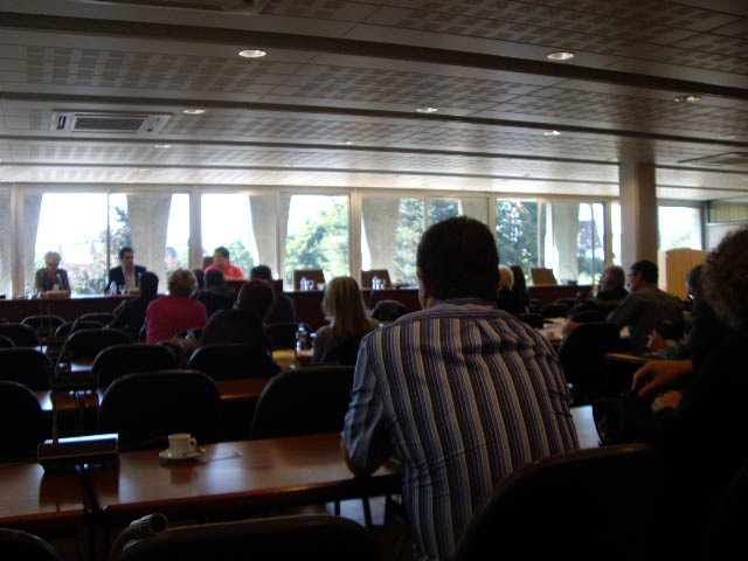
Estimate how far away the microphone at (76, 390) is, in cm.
212.8
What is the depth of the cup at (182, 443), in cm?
234.5
